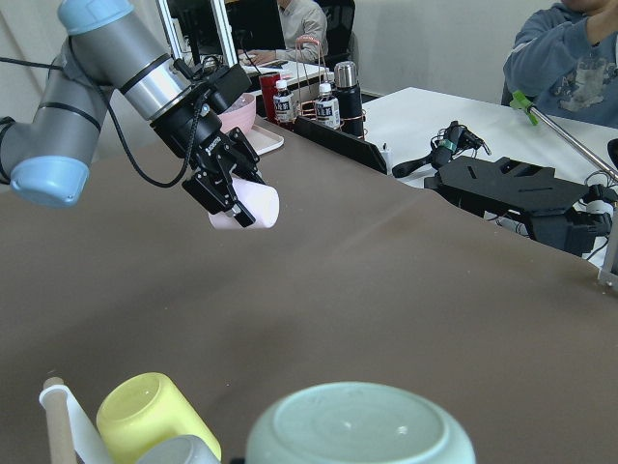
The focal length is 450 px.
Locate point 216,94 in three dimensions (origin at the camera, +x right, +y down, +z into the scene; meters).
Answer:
(-0.104, -0.151, 0.495)

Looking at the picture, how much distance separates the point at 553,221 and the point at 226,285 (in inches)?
20.20

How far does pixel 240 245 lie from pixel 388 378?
38.2 centimetres

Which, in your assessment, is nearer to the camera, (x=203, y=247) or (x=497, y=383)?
(x=497, y=383)

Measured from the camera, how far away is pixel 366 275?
25.99 inches

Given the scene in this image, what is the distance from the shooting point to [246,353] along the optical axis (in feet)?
1.862

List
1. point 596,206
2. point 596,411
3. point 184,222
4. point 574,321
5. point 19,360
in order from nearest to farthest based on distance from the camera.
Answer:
point 596,411, point 574,321, point 19,360, point 596,206, point 184,222

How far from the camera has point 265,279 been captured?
691mm

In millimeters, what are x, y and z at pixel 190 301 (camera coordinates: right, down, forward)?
(-181, 107, 676)

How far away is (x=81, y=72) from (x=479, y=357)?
0.548m

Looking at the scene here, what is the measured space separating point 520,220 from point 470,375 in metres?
0.330

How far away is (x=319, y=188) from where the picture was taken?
925 millimetres

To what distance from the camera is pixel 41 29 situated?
1525mm

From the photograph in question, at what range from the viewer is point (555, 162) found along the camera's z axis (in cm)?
103.3

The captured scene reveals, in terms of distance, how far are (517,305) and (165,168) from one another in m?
0.908

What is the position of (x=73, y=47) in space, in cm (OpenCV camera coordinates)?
(-25.5, -19.7, 48.1)

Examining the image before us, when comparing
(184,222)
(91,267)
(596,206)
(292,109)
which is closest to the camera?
(596,206)

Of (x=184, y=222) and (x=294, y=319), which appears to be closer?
(x=294, y=319)

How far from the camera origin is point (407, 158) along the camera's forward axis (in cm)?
118.1

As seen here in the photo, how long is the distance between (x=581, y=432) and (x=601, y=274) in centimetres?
22.8

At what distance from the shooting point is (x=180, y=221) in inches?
35.31

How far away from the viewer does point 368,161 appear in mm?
971

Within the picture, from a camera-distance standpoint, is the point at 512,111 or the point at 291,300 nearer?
the point at 291,300
